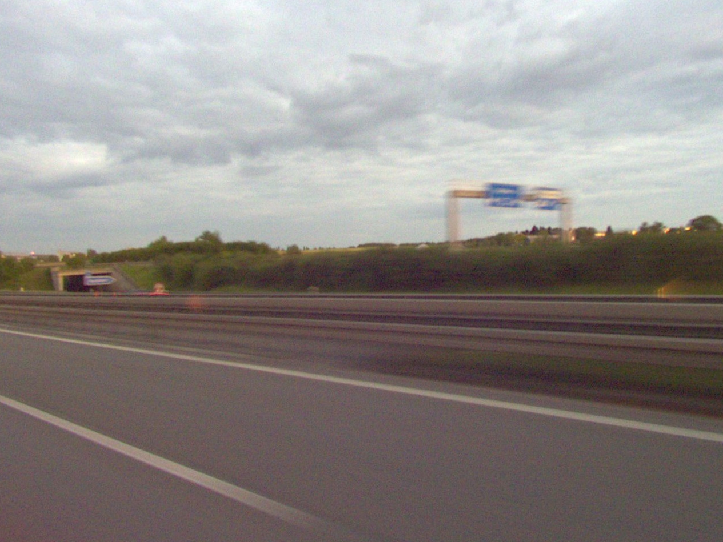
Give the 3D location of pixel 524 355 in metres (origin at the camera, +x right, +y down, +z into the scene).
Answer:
(2.32, 1.16, 8.04)

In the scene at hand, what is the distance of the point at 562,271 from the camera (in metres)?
38.0

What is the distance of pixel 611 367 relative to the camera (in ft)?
25.7

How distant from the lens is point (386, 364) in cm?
1027

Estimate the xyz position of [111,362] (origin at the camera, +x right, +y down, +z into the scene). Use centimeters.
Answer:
(-525, 189, 1204)

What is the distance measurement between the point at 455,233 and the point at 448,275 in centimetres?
1004

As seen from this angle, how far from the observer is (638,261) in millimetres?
33168

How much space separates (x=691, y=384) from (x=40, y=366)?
11.7m

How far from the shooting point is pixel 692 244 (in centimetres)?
3208

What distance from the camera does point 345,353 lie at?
41.2ft

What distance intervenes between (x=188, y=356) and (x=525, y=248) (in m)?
31.2

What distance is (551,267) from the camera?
38564mm

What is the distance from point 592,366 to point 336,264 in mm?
50455

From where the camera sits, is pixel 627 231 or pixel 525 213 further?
pixel 525 213

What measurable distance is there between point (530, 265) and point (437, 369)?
3217 centimetres

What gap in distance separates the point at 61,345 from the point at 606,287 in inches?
1249

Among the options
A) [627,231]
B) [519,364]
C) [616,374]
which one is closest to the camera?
[616,374]

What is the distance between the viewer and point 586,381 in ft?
26.2

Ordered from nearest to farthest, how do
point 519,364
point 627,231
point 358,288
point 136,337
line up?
point 519,364
point 136,337
point 627,231
point 358,288

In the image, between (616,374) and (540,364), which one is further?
(540,364)

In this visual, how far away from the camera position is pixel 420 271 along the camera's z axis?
50.1 metres

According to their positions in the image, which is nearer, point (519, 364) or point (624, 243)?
point (519, 364)

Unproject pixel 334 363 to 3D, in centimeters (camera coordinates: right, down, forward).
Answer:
(-52, 175, 1105)
